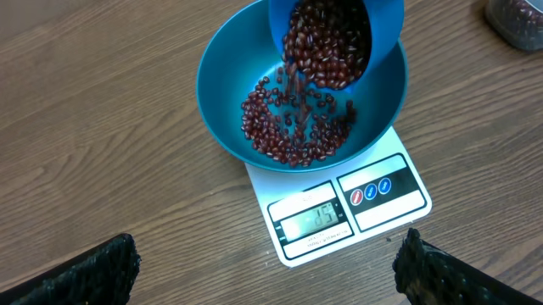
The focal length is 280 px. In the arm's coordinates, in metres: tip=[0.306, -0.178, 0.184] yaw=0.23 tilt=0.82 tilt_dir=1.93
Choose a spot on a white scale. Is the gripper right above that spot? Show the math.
White scale: pixel (331, 207)
Where the gripper would land: (297, 254)
Gap right in the picture: about 0.034 m
Gap up in the picture: about 0.042 m
Picture right, in the arm's axes = (cos(yaw), sin(yaw)) = (cos(0.23), sin(0.23)) = (0.974, 0.228)
Picture up, in the arm's axes = (-sin(yaw), cos(yaw)) = (-0.228, 0.974)
Move = gap right * picture right + gap up * picture up = 0.034 * (0.974, 0.228) + 0.042 * (-0.228, 0.974) = (0.024, 0.049) m
Target = tip + move = (0.306, -0.178) + (0.024, 0.049) = (0.330, -0.129) m
Distance to move = sqrt(0.024^2 + 0.049^2) = 0.055 m
Lined up (within 0.02 m)? 0.055 >= 0.02, so no
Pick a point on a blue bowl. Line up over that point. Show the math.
Blue bowl: pixel (242, 58)
Where the gripper would land: (297, 254)
Gap right in the picture: about -0.048 m
Gap up in the picture: about 0.185 m
Picture right, in the arm's axes = (cos(yaw), sin(yaw)) = (cos(0.23), sin(0.23)) = (0.974, 0.228)
Picture up, in the arm's axes = (-sin(yaw), cos(yaw)) = (-0.228, 0.974)
Move = gap right * picture right + gap up * picture up = -0.048 * (0.974, 0.228) + 0.185 * (-0.228, 0.974) = (-0.089, 0.169) m
Target = tip + move = (0.306, -0.178) + (-0.089, 0.169) = (0.217, -0.009) m
Distance to move = sqrt((-0.089)^2 + 0.169^2) = 0.191 m
Lined up already (within 0.02 m)? 0.191 >= 0.02, so no
